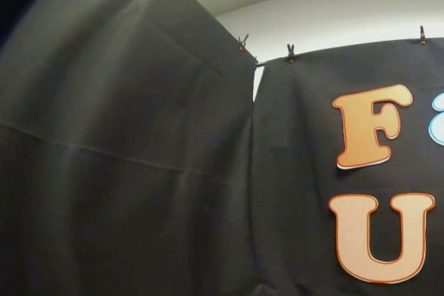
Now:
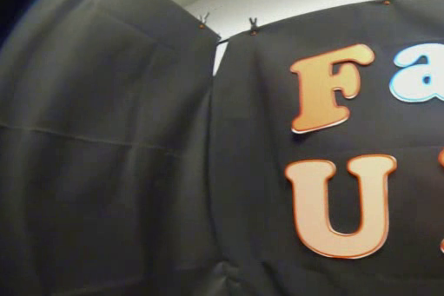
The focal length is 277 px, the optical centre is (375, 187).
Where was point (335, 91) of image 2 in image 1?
[378, 131]
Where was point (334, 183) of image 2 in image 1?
[376, 217]
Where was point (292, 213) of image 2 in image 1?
[334, 242]
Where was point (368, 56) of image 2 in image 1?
[407, 98]
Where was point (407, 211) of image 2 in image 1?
[443, 243]
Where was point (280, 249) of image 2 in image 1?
[318, 273]
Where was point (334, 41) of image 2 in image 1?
[373, 78]
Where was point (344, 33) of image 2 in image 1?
[383, 71]
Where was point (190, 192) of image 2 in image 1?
[233, 217]
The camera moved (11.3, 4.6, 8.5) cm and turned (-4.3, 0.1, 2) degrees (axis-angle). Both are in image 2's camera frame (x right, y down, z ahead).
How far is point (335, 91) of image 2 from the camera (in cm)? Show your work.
In image 1: (378, 131)
Lens distortion: too large to triangulate
Depth by eye: about 75.3 cm
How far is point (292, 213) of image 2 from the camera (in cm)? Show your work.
In image 1: (334, 242)
Lens distortion: too large to triangulate
Depth by eye: about 75.6 cm
